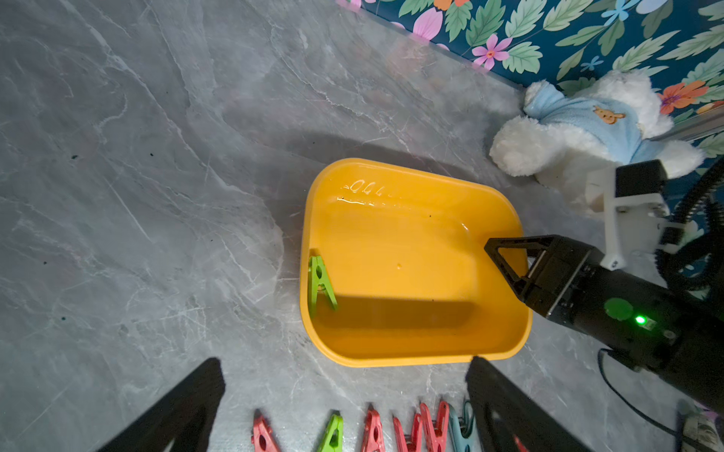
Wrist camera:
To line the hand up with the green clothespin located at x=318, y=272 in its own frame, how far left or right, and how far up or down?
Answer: left 3.1 centimeters / down 5.8 centimeters
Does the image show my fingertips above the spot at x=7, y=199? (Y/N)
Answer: N
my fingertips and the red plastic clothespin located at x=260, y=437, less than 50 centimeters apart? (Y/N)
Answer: Y
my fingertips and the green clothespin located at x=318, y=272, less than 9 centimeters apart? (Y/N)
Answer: N
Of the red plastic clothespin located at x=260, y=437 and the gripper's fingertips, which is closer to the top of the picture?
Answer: the gripper's fingertips
